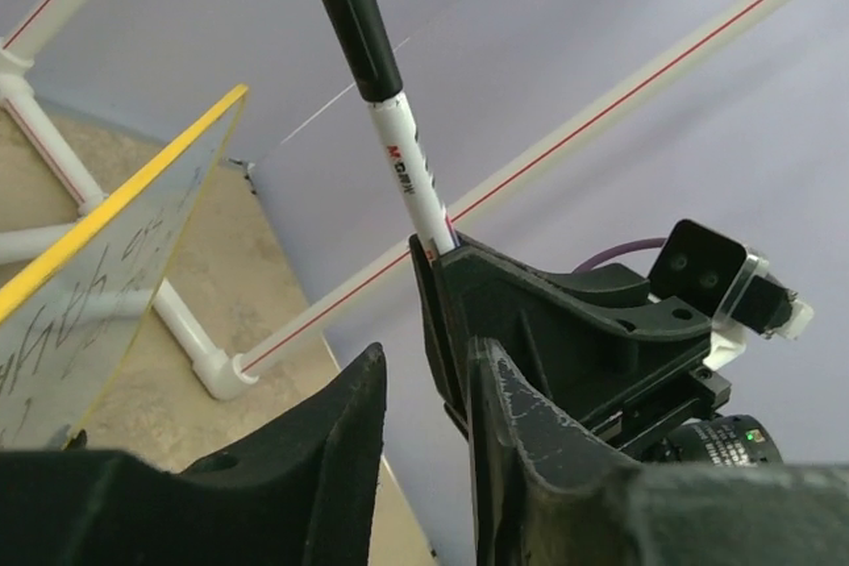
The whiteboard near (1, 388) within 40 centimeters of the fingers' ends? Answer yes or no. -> Yes.
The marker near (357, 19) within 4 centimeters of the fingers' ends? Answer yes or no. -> No.
